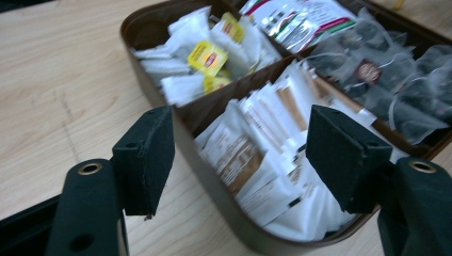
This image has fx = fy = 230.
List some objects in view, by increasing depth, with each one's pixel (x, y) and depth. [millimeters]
1. clear plastic packet: [415, 125]; 163 mm
2. clear plastic packet: [418, 94]; 184 mm
3. clear plastic packet: [180, 91]; 191 mm
4. clear plastic packet: [339, 67]; 196 mm
5. clear plastic packet: [401, 68]; 198 mm
6. yellow tea bag tag: [211, 83]; 202 mm
7. clear plastic packet: [436, 57]; 208 mm
8. yellow tea bag tag: [207, 58]; 215 mm
9. brown divided tray: [145, 28]; 236 mm
10. yellow tea bag tag: [230, 26]; 240 mm

